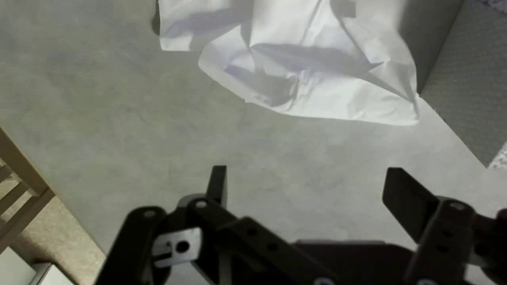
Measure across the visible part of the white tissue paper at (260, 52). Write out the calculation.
Physical size ≈ 27.9 cm
Opposite edges: (160, 43), (414, 66)
Size in the image = √((414 − 160)² + (66 − 43)²) = 255 px
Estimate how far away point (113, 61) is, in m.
0.34
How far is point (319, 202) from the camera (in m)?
0.46
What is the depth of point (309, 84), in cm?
33.9
